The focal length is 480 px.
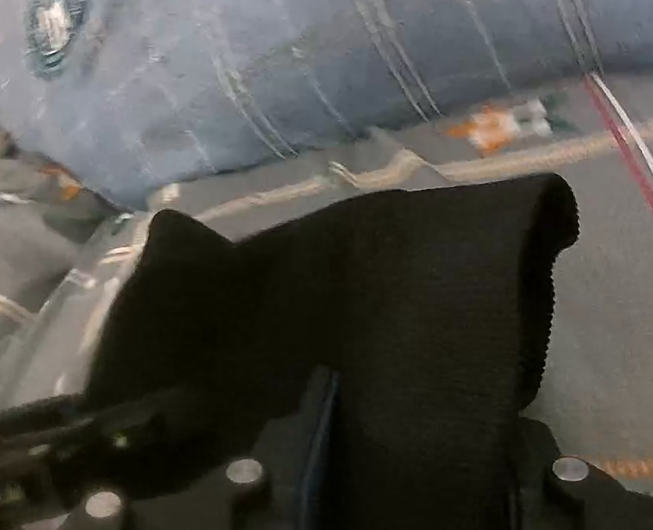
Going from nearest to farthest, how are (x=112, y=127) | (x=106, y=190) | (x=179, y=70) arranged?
1. (x=179, y=70)
2. (x=112, y=127)
3. (x=106, y=190)

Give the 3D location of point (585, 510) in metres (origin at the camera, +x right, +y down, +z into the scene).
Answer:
(0.041, 0.041, 0.063)

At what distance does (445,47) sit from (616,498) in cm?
38.0

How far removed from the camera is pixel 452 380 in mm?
99

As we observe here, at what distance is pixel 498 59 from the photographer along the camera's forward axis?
0.360 metres

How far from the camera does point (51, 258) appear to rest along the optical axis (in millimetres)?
535

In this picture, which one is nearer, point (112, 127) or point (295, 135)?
point (295, 135)

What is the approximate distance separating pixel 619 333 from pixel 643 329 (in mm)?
10

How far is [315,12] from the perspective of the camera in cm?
38.7

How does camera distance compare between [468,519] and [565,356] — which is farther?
[565,356]

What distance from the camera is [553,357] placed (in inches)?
6.86

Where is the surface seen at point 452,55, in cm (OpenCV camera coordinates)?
(10.2, -17.8, 37.1)

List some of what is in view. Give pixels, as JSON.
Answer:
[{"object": "pants", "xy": [391, 295]}]

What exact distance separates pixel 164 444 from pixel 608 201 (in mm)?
229

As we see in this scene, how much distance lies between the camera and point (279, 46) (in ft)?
1.357

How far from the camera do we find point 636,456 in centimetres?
13.1

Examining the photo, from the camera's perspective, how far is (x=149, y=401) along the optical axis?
6.30 inches

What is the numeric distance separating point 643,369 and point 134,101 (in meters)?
0.541
